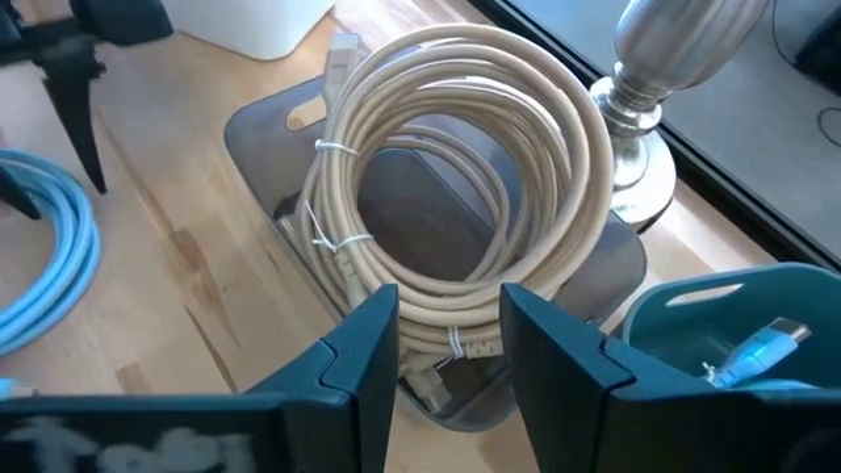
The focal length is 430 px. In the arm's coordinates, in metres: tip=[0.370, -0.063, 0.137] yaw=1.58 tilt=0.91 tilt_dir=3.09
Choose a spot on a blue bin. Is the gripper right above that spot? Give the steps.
Blue bin: pixel (687, 333)
Going straight down, the gripper lands at: (417, 409)
Gap right in the picture ≈ 0.167 m
Gap up in the picture ≈ 0.044 m
Picture right, in the arm's axes = (cos(yaw), sin(yaw)) = (cos(1.58), sin(1.58)) = (-0.009, 1.000)
Picture up, in the arm's axes = (-sin(yaw), cos(yaw)) = (-1.000, -0.009)
Move = gap right × picture right + gap up × picture up = 0.167 × (-0.009, 1.000) + 0.044 × (-1.000, -0.009) = (-0.046, 0.167) m
Target = tip + move = (0.370, -0.063) + (-0.046, 0.167) = (0.324, 0.104) m
Distance to move = √((-0.046)² + 0.167²) = 0.173 m
Lined up (within 0.02 m)? 0.173 ≥ 0.02, so no
